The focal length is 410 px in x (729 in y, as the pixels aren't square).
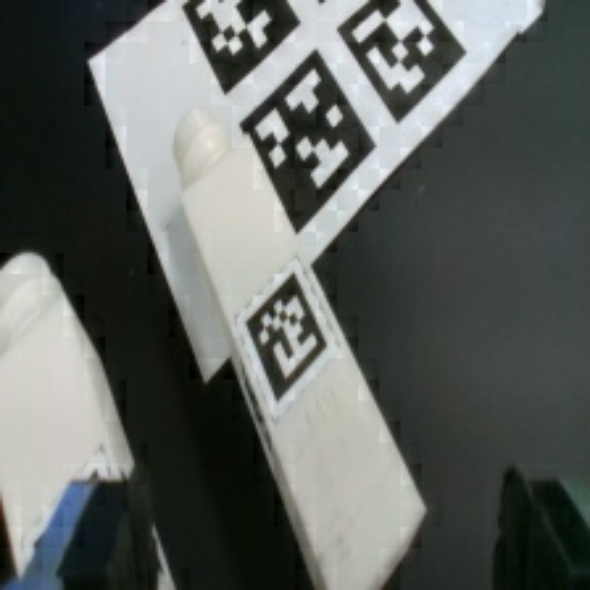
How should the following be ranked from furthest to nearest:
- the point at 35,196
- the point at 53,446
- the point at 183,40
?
the point at 183,40 → the point at 35,196 → the point at 53,446

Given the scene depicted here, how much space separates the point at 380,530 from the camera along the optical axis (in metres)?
0.117

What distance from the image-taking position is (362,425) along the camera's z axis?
0.127 m

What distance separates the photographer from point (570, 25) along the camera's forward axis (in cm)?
21.9

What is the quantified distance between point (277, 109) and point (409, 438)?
11.1cm

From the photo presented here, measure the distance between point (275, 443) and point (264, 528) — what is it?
3.1 centimetres

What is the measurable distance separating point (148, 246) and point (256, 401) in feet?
0.271

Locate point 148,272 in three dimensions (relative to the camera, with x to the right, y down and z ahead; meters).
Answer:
(-0.066, -0.004, 0.183)

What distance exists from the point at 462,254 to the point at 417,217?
0.021 metres

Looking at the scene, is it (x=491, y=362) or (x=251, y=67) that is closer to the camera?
(x=491, y=362)

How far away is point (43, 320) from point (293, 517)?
0.093m

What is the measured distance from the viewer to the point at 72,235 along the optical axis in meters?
0.190

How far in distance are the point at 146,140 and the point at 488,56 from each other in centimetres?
17.5

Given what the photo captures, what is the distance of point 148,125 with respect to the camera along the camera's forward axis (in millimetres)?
209

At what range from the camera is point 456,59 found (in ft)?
0.702

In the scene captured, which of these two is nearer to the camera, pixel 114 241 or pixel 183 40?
pixel 114 241

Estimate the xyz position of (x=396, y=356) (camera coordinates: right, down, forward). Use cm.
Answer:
(3.9, 1.5, 16.6)

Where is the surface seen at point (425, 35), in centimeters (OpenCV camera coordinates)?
(6.7, -7.6, 22.0)

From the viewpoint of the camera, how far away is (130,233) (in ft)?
0.622

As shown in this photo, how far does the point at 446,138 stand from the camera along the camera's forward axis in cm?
19.9

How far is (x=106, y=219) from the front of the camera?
7.58 inches

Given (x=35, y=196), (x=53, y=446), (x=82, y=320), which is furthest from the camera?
(x=35, y=196)

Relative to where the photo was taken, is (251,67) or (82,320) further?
(251,67)
